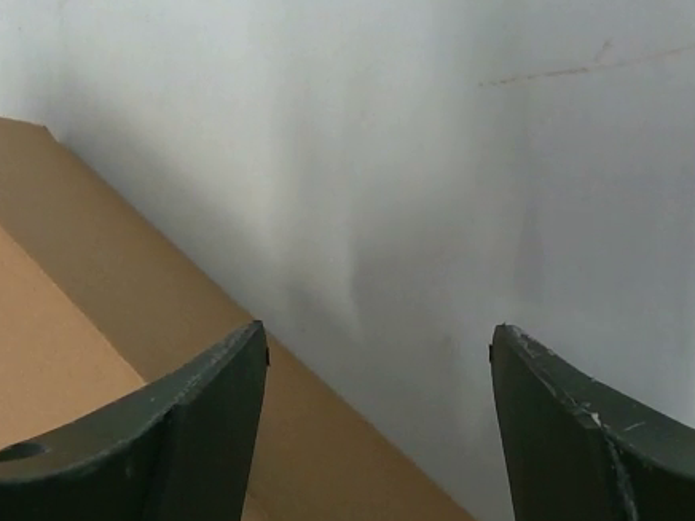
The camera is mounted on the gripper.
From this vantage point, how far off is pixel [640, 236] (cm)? approximately 14.4 centimeters
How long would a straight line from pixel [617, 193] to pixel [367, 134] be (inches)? approximately 2.8 inches
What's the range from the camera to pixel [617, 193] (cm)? approximately 14.6 centimeters
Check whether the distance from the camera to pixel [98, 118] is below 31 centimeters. yes
